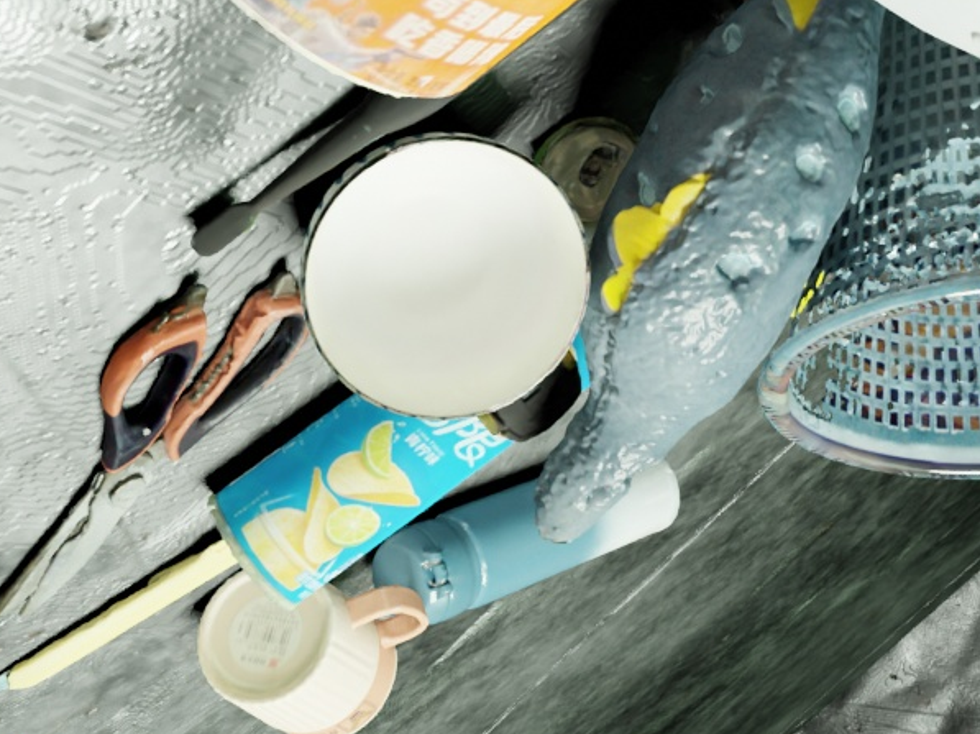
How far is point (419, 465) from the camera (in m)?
0.713
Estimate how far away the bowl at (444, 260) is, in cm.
62.6
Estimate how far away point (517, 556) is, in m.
0.937
